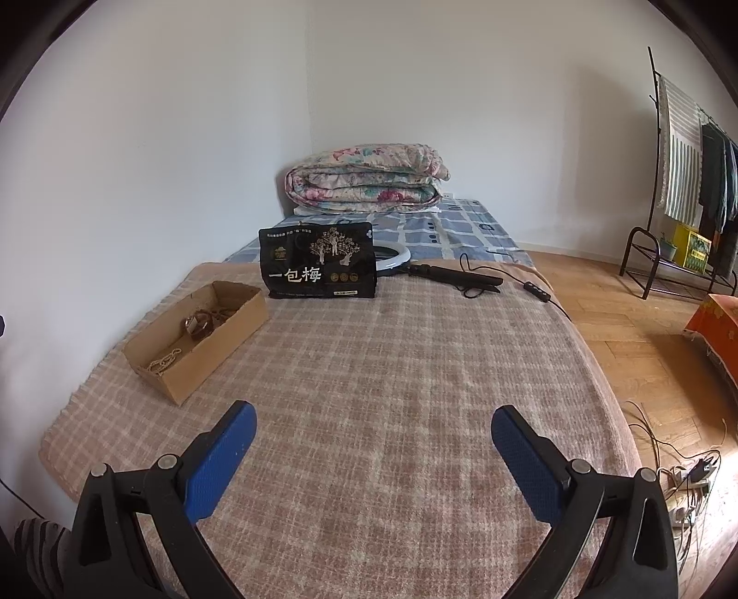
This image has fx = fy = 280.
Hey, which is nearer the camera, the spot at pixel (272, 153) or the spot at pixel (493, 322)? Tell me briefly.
The spot at pixel (493, 322) is nearer the lens.
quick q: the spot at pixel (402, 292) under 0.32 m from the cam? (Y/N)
N
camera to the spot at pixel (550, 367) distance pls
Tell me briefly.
Around 0.362 m.
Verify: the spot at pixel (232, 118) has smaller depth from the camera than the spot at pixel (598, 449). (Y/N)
N
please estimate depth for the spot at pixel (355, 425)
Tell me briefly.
It's about 0.317 m away.
